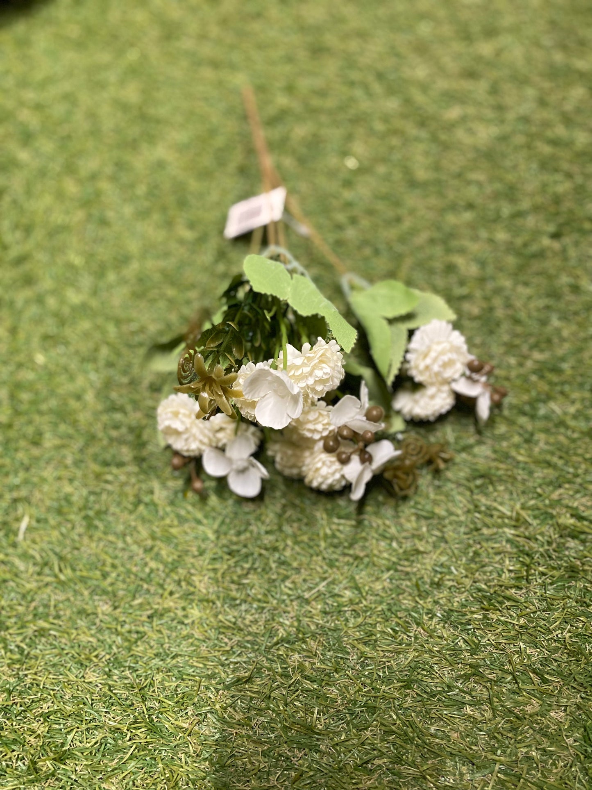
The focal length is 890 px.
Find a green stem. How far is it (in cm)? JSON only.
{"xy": [282, 335], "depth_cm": 46.1}
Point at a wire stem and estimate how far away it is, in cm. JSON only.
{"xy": [275, 182], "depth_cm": 65.6}
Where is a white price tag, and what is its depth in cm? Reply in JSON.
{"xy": [255, 212], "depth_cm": 62.4}
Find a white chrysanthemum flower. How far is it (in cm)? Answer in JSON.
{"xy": [436, 354], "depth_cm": 50.7}
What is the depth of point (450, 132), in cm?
66.4
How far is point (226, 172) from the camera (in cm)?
66.6
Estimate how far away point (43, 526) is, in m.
0.536
